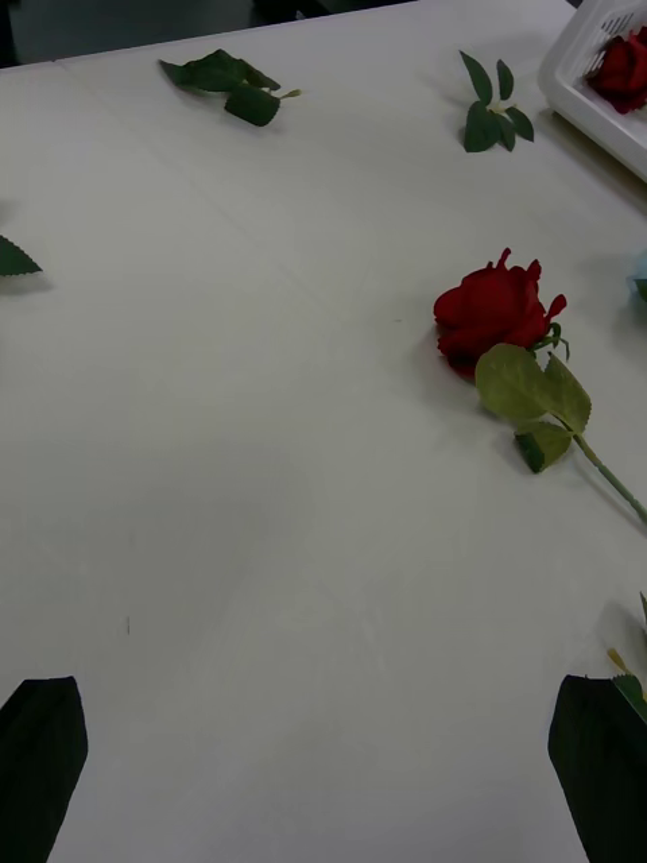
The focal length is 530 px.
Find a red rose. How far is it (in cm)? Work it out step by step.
Pixel: (484, 310)
Edges: (441, 353), (537, 283)
Apparent size = sqrt((537 - 441)^2 + (353 - 283)^2) = 119 px
Actual size: about 7.4 cm
Distance = focal length * actual size / apparent size = 530 * 7.4 / 119 = 33.0 cm
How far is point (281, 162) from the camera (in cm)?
41.4
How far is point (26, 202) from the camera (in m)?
0.316
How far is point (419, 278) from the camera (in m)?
0.400
